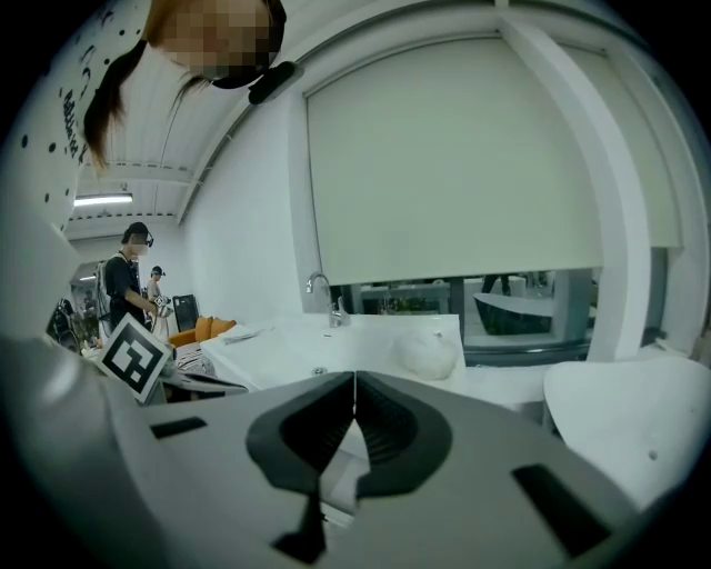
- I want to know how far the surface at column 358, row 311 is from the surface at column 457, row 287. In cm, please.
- Roughly 85.5 centimetres in a straight line.
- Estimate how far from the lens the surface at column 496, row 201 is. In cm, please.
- The surface at column 496, row 201 sits about 54.1 centimetres away.
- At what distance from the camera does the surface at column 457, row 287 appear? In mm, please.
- The depth is 715 millimetres.
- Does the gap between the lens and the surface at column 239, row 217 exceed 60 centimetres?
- yes
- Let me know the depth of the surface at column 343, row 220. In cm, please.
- Looks like 89.9 centimetres.
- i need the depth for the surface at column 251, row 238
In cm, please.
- 106.3 centimetres or so.
